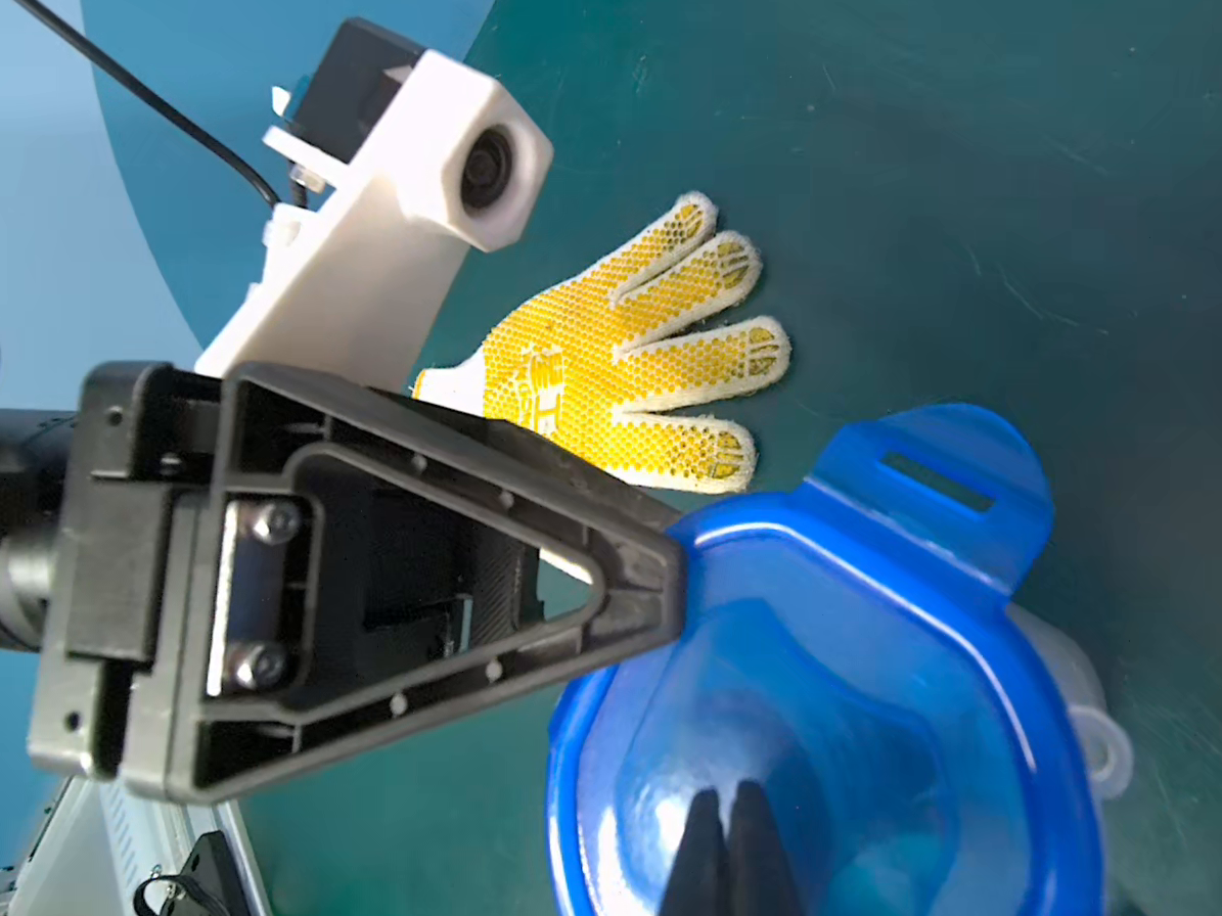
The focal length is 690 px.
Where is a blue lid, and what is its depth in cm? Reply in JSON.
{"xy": [851, 680], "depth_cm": 9.8}
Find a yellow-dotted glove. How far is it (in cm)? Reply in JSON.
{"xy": [579, 369], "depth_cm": 34.1}
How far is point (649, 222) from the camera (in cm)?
34.3
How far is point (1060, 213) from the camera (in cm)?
23.9
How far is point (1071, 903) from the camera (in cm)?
8.3
